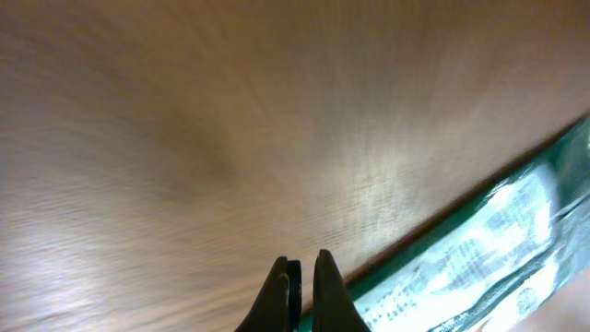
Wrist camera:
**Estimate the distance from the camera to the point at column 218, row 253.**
11.2 centimeters

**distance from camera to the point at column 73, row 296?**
10.3 centimeters

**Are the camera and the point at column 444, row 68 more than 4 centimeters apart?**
yes

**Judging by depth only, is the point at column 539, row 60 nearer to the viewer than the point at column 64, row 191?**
no

